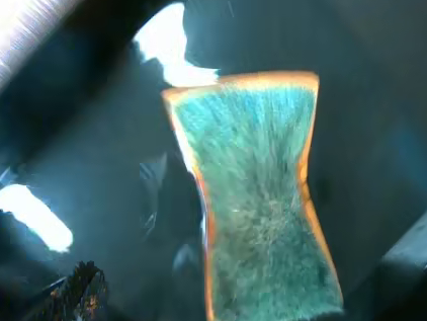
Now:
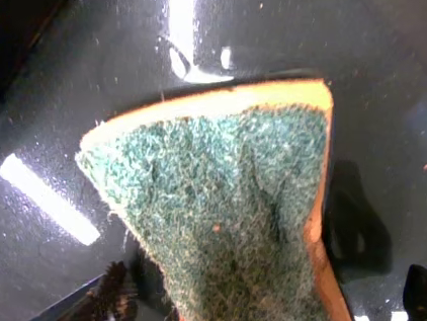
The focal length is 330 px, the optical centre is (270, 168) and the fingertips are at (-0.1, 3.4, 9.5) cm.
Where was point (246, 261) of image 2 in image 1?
[263, 176]
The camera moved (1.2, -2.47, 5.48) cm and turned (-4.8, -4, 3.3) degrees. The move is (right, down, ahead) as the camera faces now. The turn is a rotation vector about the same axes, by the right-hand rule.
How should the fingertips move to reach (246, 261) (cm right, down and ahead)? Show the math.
In image 1: (263, 176)
Lens distortion: small
Corrected for the turn = (263, 176) rotated by (4.8, 4, -3.3) degrees = (286, 148)
Parallax in y = 148 − 261 = -113 px
Pixels from centre = 148 − 168 = -20 px
Depth = (focal length × move down − pixels from centre × move ahead) / parallax = (330 × (-2.47) − (-20) × 5.48) / (-113) = (-815.1 − (-109.6)) / (-113) = -705.5 / (-113) = 6.2 cm
Right of the camera = (x − centre x) × depth / focal length = (246 − 270) × 6.2 / 330 = -0.5 cm
Down from the camera = (y − centre y) × depth / focal length = (261 − 168) × 6.2 / 330 = 1.7 cm
From the fingertips = (right, down, depth) − fingertips = (-0.5, 1.7, 6.2) − (-0.1, 3.4, 9.5) = (-0.4, -1.7, -3.3) cm
Would the fingertips close on that exact spot? no
